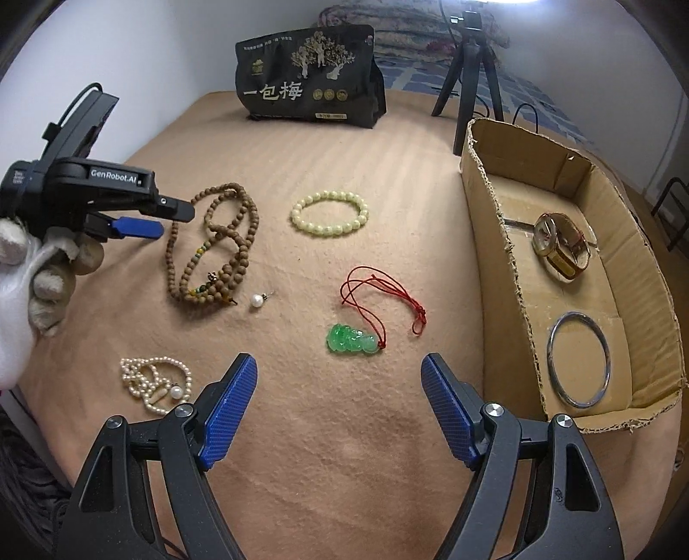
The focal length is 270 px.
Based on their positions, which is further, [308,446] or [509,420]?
[308,446]

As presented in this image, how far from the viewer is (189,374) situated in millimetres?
147

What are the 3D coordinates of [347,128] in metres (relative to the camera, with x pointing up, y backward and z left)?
(0.213, -0.312, -0.012)

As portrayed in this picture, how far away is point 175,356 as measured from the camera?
0.156 meters

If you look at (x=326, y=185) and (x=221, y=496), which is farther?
(x=326, y=185)

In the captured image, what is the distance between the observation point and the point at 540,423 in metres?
0.061

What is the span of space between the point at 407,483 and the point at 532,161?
30.7 cm

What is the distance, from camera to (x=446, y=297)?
16.5 cm

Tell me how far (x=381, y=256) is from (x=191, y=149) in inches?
14.18

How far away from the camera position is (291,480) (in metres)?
0.113

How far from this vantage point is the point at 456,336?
15.0 cm

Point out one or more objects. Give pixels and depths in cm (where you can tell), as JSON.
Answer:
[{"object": "cardboard box", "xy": [486, 241], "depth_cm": 14.8}, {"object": "silver bangle", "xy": [579, 359]}, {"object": "pearl strand", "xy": [153, 384]}, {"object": "tripod", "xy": [467, 59]}, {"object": "black snack bag", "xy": [309, 82], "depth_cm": 28.8}, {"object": "green jade pendant", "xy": [351, 340], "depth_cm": 15.2}]

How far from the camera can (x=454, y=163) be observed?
25.4cm

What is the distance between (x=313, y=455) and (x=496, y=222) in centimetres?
15.9

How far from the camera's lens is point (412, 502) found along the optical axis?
0.101m

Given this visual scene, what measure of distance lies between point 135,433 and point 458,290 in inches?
7.46

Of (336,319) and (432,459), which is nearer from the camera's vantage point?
(432,459)

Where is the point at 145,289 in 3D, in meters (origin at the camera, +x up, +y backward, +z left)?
(-0.003, -0.190, 0.172)
